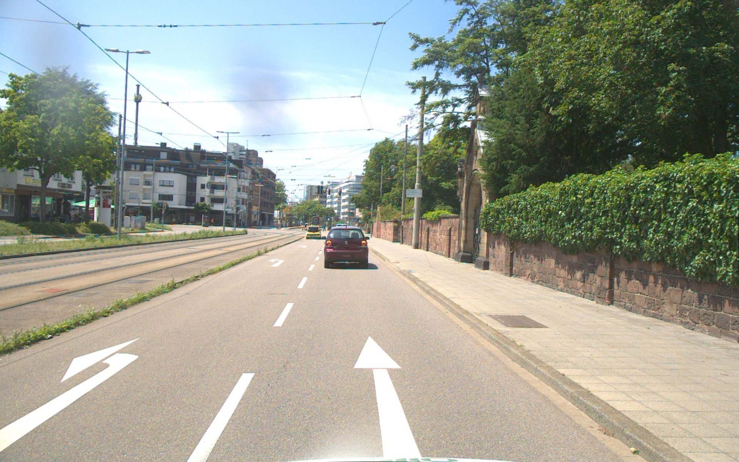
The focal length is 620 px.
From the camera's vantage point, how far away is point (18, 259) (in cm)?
2027

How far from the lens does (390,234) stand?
59670mm

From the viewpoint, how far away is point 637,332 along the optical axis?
8.57 m

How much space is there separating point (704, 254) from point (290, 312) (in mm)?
6508

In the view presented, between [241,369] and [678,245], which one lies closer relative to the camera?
[241,369]

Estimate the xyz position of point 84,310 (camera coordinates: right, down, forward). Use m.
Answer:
(-4.65, 1.27, 9.93)

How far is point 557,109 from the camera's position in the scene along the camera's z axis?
57.7 ft

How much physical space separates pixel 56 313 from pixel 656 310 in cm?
973

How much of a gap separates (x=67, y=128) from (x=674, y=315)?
4504cm

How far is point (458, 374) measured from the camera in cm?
649

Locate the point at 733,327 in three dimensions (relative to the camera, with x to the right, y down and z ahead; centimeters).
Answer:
(482, 129, 836)

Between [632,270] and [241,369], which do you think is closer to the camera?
[241,369]

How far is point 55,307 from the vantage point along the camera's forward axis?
10.6 m

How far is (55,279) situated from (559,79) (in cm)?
1310

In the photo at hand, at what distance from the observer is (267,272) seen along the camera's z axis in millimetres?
19516

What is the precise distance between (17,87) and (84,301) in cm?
4052

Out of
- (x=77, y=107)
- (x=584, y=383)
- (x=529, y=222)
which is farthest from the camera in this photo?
(x=77, y=107)

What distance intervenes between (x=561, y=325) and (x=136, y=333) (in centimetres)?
609

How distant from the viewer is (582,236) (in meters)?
13.2

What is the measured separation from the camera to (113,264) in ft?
66.9

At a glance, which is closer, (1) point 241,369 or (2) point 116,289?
(1) point 241,369

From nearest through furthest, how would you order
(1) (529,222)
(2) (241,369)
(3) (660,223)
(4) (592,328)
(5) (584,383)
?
(5) (584,383) → (2) (241,369) → (4) (592,328) → (3) (660,223) → (1) (529,222)

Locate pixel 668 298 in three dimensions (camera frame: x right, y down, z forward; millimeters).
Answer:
(4736, 1104, 10043)
